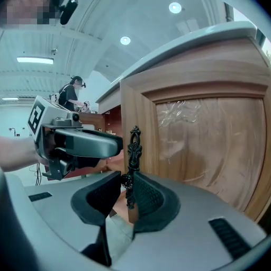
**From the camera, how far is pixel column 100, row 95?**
about 334 millimeters

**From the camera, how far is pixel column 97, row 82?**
about 3201 millimeters

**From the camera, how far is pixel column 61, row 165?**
about 104 millimeters

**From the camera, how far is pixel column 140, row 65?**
about 171 millimeters

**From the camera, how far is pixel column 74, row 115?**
about 140 millimeters

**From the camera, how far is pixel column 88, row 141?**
about 97 millimeters

